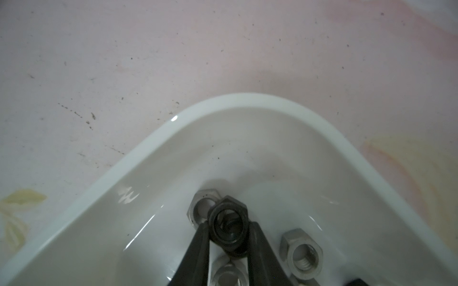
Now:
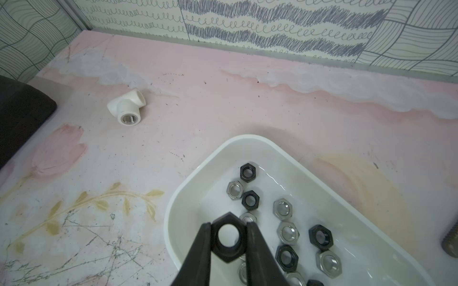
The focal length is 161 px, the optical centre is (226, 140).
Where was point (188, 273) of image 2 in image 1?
on the gripper
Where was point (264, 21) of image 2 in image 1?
out of view
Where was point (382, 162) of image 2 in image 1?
out of view
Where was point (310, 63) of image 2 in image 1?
out of view
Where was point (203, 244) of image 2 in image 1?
on the gripper
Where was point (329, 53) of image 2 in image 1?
out of view
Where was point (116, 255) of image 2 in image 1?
out of view
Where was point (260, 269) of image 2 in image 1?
on the gripper
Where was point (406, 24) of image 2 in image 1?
out of view
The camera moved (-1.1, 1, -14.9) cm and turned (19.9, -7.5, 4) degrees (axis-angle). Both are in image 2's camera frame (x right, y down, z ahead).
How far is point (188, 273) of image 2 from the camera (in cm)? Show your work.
Same point in image 1: it moves with the camera, so can't triangulate
Depth ≈ 6.0 cm
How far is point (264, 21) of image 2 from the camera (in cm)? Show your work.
Same point in image 1: out of view, so can't triangulate
Depth ≈ 35.6 cm
